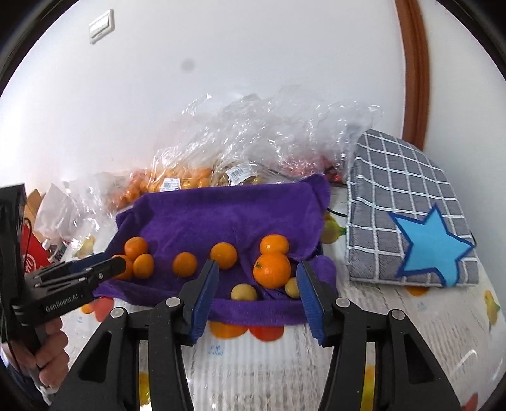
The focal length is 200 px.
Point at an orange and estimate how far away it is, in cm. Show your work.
Position in the image: (271, 268)
Edges: (253, 270), (291, 270)
Size in the image = 291 - 253 = 38 px
True size: about 4.1 cm
Distance from the camera = focal length * true size / size in the image = 200 * 4.1 / 38 = 21.6 cm
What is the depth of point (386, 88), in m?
0.346
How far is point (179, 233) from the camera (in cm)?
30.8
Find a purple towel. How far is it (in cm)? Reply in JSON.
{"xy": [188, 220], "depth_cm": 33.0}
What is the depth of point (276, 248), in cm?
23.2
